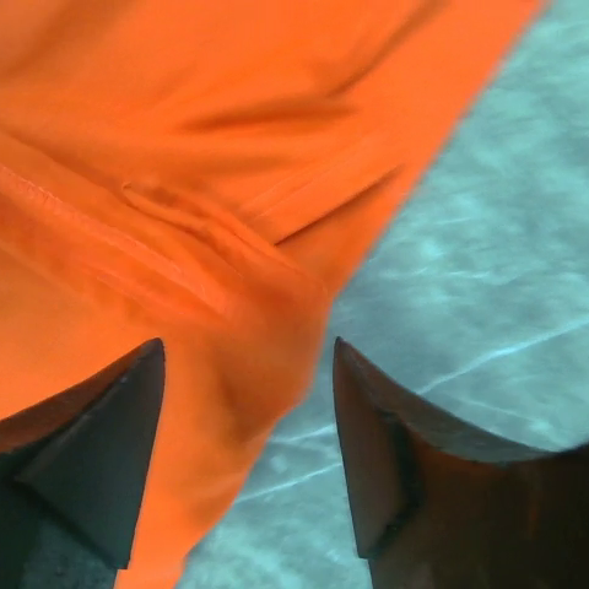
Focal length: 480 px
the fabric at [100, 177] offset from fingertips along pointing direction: 6 cm
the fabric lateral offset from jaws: 6 cm left
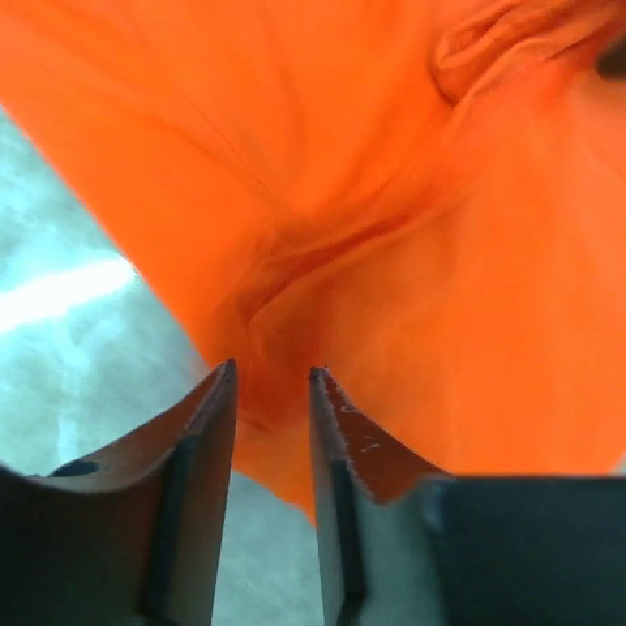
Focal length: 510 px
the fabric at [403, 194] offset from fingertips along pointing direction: 10 cm
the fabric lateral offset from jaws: 5 cm right
